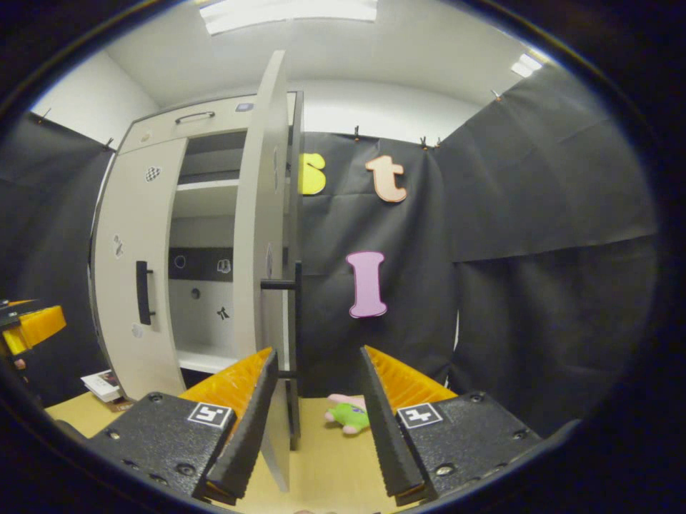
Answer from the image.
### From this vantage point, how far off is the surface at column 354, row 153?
109.4 centimetres

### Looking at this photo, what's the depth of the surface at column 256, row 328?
16.1 centimetres

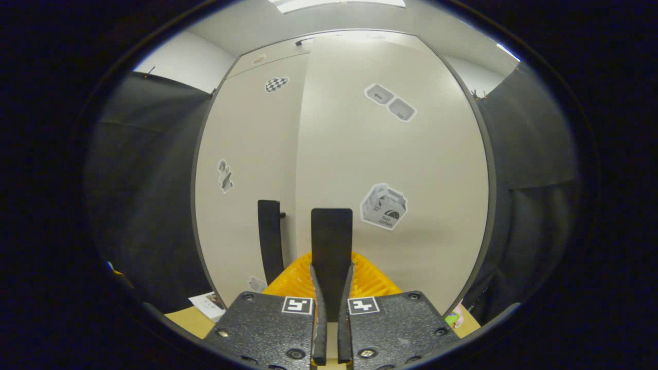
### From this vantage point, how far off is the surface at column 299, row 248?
18.5 centimetres

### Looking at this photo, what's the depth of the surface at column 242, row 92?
26.5 centimetres

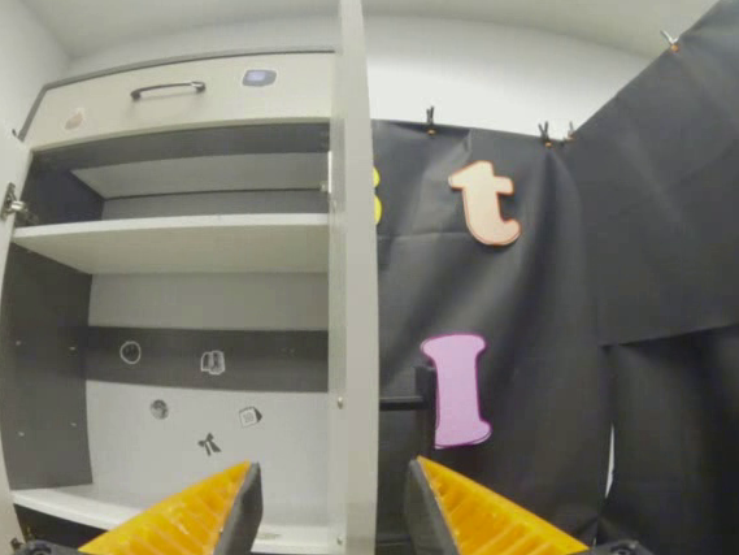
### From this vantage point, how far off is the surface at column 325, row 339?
77.4 centimetres

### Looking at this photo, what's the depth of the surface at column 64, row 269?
63.3 centimetres

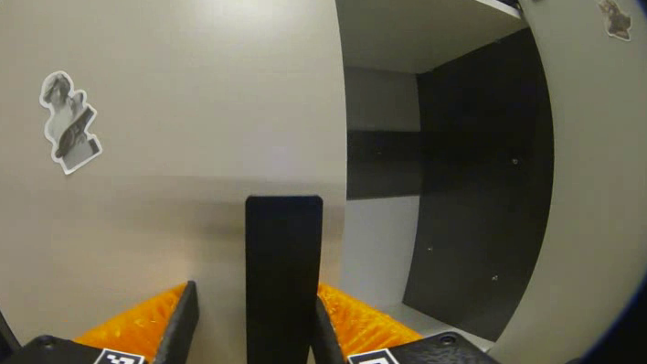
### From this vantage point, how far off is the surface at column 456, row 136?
37.7 centimetres

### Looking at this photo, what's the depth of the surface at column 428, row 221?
45.2 centimetres

